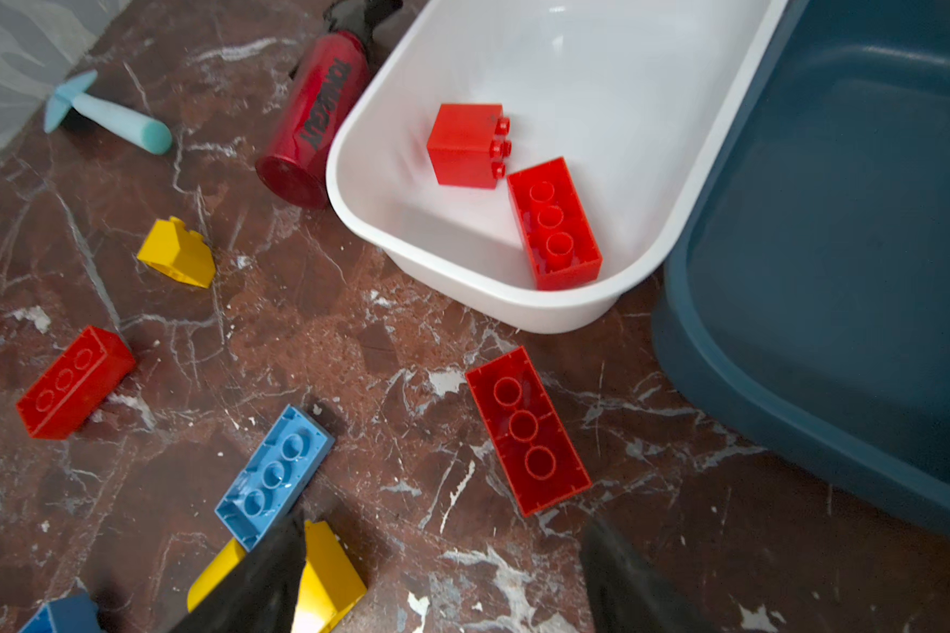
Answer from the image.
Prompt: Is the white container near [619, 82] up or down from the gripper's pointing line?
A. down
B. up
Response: B

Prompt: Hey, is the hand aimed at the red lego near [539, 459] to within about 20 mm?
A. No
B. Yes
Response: A

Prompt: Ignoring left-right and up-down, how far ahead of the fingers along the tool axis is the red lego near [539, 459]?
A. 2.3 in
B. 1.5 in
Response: A

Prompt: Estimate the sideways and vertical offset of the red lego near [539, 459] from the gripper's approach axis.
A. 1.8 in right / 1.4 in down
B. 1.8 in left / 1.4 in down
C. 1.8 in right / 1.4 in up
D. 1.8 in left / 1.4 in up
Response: A

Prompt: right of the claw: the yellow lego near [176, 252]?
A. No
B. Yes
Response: A

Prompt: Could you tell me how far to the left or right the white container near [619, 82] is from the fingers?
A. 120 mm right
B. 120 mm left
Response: A

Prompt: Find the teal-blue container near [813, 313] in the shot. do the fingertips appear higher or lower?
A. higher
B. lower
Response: B

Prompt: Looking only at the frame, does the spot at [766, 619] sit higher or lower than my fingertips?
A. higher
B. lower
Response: B

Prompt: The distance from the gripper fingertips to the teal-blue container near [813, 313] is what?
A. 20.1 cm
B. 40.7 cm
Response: A

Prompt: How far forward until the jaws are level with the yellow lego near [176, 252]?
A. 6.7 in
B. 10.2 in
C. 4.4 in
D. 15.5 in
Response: A

